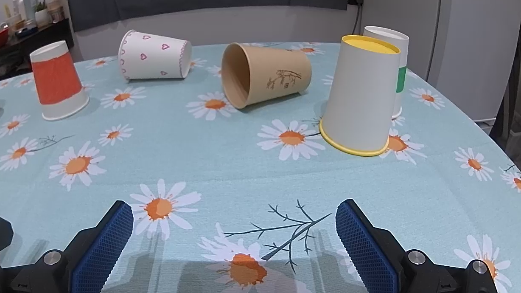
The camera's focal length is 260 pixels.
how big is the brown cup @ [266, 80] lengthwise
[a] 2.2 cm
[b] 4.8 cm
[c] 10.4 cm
[c]
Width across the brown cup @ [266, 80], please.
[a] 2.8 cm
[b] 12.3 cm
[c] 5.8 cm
[c]
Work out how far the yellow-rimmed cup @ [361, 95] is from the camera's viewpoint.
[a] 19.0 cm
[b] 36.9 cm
[a]
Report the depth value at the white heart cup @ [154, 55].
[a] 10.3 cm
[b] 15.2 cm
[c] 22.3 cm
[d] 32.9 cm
[d]
